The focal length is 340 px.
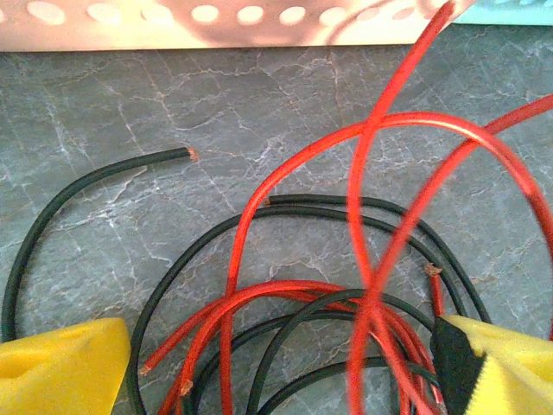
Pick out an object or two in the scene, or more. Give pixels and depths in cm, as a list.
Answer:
- counter (130, 95): 11.9 cm

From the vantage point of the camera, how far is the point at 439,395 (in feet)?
0.413

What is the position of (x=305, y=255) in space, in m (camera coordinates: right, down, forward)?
(0.012, 0.017, 0.126)

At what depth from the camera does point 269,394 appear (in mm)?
114

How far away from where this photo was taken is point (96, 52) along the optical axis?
11.9 cm

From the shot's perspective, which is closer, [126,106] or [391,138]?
[126,106]

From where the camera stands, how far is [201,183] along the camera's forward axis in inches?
4.75

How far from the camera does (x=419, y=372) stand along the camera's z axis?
0.392ft

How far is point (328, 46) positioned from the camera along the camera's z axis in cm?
14.5

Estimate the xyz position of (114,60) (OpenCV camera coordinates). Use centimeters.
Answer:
(-5.6, -5.2, 12.0)

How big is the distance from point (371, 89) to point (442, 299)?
93mm

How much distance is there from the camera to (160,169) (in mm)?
118

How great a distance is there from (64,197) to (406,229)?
123 mm

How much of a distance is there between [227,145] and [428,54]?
0.354 ft

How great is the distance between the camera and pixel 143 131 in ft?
0.388

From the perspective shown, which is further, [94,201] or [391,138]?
[391,138]

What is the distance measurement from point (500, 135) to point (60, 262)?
0.631 ft

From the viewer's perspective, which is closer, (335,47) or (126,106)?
(126,106)
